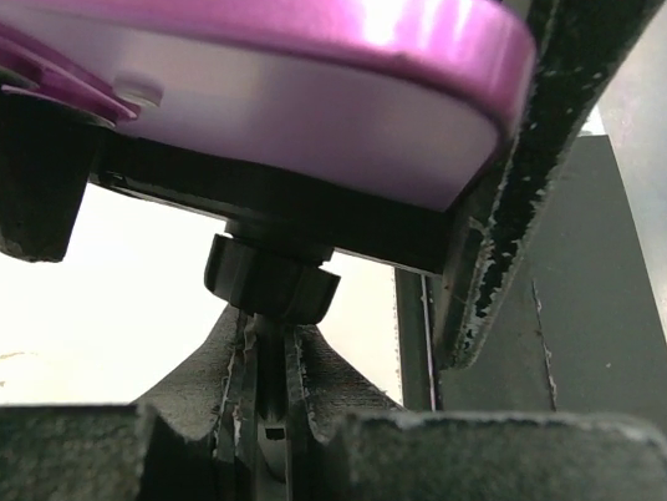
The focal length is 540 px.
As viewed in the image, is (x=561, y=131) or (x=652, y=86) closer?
(x=561, y=131)

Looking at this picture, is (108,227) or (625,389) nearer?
(625,389)

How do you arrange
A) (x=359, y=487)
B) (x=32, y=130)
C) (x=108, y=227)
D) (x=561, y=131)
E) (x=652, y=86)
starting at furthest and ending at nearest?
(x=652, y=86), (x=108, y=227), (x=32, y=130), (x=561, y=131), (x=359, y=487)

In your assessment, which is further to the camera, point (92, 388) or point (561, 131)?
point (92, 388)

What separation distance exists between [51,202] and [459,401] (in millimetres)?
253

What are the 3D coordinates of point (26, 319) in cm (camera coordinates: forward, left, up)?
(31.6, 18.9, -4.3)

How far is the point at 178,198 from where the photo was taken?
0.337 ft

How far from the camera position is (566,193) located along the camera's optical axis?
359 millimetres

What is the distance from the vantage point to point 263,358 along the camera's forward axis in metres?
0.11

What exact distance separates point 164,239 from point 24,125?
259mm

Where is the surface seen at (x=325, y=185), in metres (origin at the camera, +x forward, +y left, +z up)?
(0.096, 0.002, 0.012)

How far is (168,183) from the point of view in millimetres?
101

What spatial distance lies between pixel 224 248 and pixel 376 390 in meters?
0.04

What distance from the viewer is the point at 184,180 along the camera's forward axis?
10.0 cm

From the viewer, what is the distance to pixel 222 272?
0.347 ft

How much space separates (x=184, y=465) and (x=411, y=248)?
68mm

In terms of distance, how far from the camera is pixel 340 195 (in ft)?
0.32

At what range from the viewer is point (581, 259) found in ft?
1.11

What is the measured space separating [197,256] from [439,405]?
0.553 ft

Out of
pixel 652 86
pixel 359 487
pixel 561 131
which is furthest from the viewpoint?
pixel 652 86

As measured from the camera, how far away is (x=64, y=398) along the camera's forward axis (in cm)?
29.6

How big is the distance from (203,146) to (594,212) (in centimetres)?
32.0

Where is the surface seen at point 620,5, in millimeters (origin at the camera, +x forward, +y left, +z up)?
(60, -31, 26)
